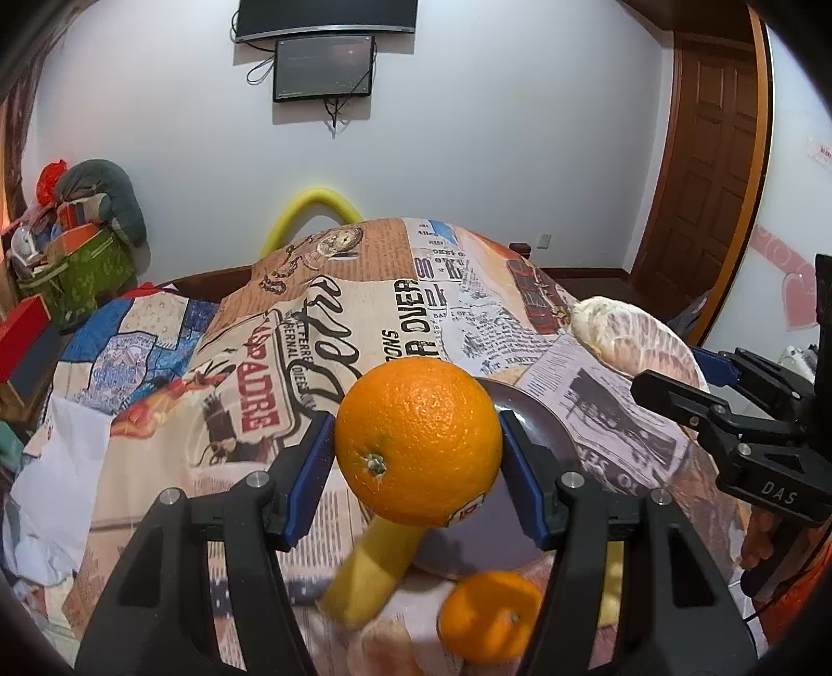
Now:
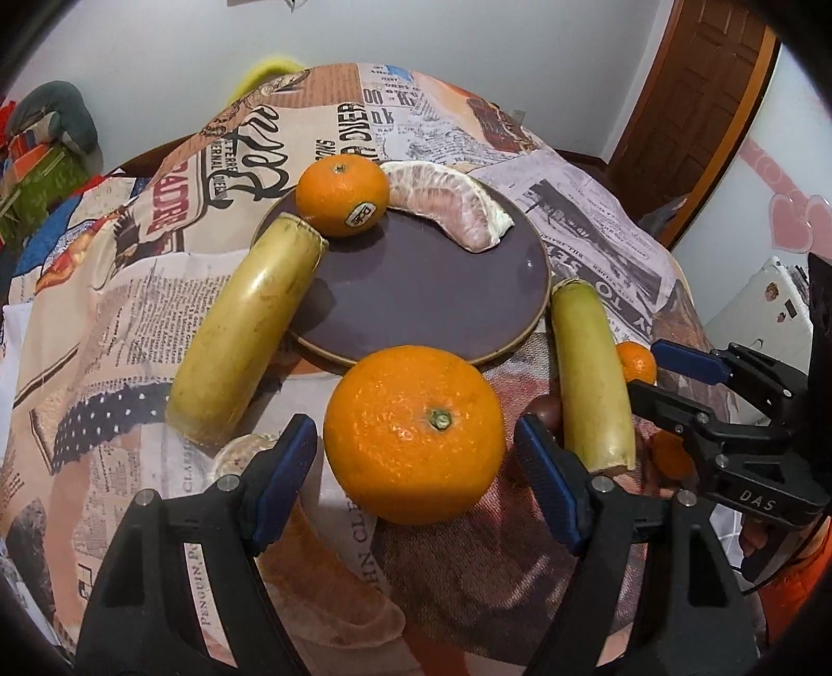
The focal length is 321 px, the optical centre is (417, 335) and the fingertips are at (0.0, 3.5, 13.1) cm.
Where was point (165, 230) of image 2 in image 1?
[263, 433]
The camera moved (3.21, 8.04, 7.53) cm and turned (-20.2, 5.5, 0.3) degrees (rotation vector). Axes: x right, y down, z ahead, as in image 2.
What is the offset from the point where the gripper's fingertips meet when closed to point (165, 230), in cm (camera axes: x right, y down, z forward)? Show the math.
Same point in image 1: (263, 433)
Lens distortion: too large to triangulate
Depth by eye ~ 18.1 cm
Right of the camera ~ -19.5 cm
Down from the camera ~ -8.2 cm
From the fingertips = (right, down, depth) - fingertips = (-19.5, -8.2, 18.1) - (0.0, 3.5, 13.1) = (-19.5, -11.7, 5.0) cm
Would the fingertips close on that exact spot? no
